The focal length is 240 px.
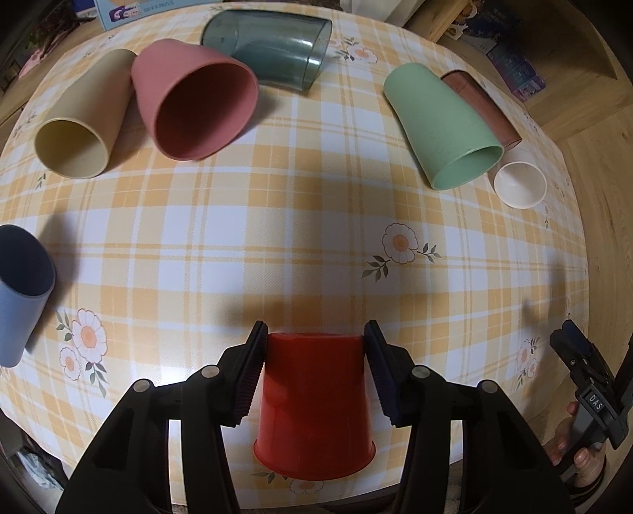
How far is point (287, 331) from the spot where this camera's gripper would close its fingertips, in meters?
0.023

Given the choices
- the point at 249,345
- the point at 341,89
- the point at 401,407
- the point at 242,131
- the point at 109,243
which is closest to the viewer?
the point at 401,407

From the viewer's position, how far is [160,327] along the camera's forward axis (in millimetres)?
127

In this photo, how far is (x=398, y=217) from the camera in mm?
174

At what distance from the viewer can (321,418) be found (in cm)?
8.7

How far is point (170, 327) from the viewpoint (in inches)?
5.06

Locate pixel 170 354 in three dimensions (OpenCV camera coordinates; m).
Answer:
(-0.091, 0.057, 0.126)

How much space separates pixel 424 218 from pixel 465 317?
93 millimetres

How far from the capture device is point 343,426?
0.087m

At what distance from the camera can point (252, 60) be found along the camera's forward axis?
0.128m

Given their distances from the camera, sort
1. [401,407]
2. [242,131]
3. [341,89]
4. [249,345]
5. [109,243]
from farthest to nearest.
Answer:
[341,89], [242,131], [109,243], [249,345], [401,407]

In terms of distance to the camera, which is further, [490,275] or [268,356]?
[490,275]

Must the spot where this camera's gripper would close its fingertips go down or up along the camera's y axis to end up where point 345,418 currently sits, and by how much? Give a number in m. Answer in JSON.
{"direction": "down", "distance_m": 0.032}

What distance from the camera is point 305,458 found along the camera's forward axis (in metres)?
0.079

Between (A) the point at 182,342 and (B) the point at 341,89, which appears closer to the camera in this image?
(A) the point at 182,342

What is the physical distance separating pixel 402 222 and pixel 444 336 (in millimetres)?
98

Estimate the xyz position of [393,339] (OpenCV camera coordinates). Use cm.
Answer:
(5.5, 5.4, 16.0)

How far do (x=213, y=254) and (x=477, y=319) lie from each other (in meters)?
0.221

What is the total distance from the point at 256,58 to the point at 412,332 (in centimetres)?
23.2

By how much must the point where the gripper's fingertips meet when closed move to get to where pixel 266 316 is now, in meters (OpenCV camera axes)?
(-0.029, -0.002, 0.013)

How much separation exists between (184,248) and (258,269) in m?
0.050

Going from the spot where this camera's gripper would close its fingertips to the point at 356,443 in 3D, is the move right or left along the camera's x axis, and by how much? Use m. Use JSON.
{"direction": "right", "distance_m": 0.019}

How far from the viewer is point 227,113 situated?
0.144 m

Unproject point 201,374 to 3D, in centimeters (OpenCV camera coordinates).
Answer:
(-3.9, 3.8, 7.1)

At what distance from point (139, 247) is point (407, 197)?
0.200 meters

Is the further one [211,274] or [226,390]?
[211,274]

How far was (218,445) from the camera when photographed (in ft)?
0.152
